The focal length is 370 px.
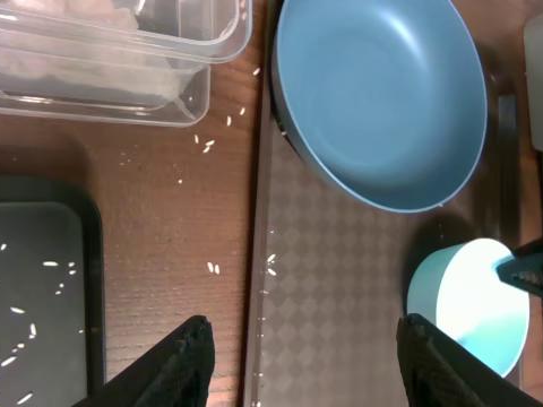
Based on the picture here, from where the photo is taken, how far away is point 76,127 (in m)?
0.227

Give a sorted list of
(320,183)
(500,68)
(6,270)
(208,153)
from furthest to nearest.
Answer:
(500,68)
(320,183)
(208,153)
(6,270)

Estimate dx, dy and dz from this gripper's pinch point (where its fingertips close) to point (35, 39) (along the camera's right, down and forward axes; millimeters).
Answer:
(-93, -94, 46)

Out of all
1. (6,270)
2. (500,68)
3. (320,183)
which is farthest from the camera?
(500,68)

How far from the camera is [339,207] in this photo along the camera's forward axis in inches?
11.64

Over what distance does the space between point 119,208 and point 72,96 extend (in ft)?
0.228

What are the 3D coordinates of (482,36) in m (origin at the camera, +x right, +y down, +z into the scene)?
(0.237, -0.188, 0.391)

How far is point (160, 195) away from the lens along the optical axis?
24.3cm

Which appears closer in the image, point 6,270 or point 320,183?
point 6,270

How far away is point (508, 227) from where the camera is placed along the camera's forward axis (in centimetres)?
38.2

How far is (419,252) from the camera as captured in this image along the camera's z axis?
32.7 cm

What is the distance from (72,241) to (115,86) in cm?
9.2

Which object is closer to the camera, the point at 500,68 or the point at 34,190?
the point at 34,190

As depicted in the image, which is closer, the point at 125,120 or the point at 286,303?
the point at 125,120

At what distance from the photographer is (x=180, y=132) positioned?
0.251 m

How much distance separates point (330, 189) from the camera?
29.3 cm

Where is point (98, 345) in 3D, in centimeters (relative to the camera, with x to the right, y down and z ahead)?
(-9.9, 8.2, 21.9)

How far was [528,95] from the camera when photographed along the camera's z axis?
0.416m

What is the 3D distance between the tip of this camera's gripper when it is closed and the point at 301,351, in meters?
0.194

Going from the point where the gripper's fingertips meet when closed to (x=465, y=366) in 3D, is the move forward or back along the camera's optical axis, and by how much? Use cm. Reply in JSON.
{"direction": "back", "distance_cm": 3.3}

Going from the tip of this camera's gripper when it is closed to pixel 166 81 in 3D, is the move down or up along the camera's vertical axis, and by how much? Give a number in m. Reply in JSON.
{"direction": "up", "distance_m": 0.104}

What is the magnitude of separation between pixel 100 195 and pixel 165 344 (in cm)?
17.6

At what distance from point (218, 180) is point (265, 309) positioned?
0.097 m

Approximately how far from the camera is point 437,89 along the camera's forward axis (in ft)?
1.067

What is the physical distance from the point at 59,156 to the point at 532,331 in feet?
1.576

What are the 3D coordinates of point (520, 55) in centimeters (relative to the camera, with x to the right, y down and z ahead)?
(30.4, -18.0, 42.0)

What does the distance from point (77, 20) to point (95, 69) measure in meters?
0.065
